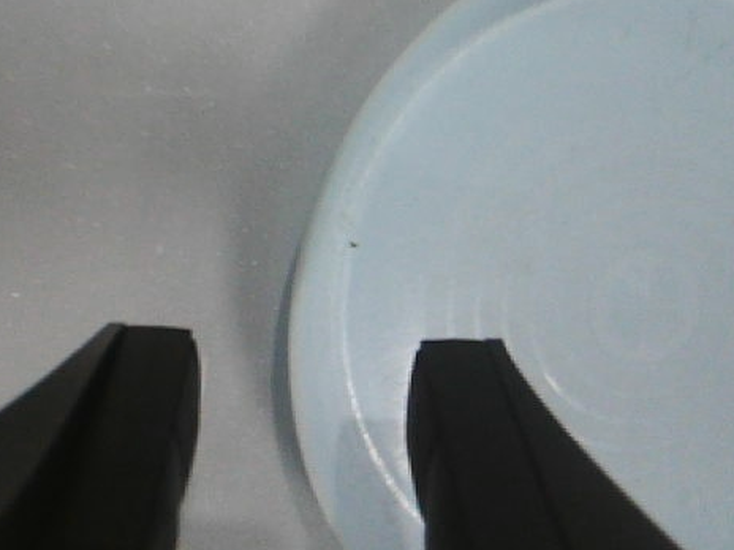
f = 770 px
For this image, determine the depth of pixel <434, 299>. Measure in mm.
193 millimeters
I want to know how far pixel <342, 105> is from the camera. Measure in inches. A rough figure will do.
7 inches
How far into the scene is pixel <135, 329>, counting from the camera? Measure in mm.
113 millimeters
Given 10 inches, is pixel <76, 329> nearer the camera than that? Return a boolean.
True
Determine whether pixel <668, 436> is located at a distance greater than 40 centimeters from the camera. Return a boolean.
False
